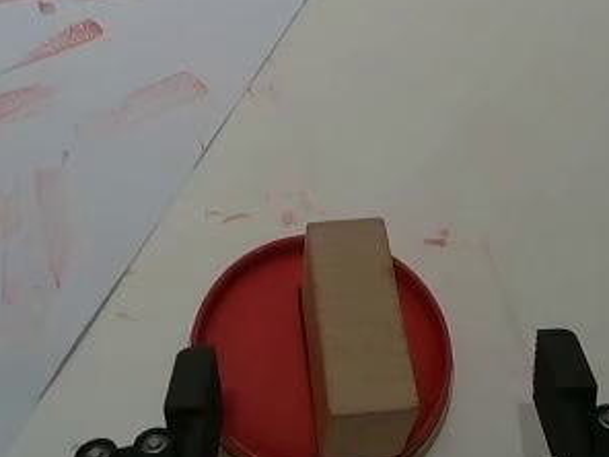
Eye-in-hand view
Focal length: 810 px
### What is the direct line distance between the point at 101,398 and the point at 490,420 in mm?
101

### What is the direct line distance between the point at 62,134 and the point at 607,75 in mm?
189

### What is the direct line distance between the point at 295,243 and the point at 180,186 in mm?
47

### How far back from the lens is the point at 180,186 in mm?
248

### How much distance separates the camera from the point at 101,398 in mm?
213

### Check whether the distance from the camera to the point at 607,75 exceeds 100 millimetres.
yes

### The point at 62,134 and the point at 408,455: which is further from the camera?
point at 62,134

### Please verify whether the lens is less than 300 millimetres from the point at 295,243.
yes

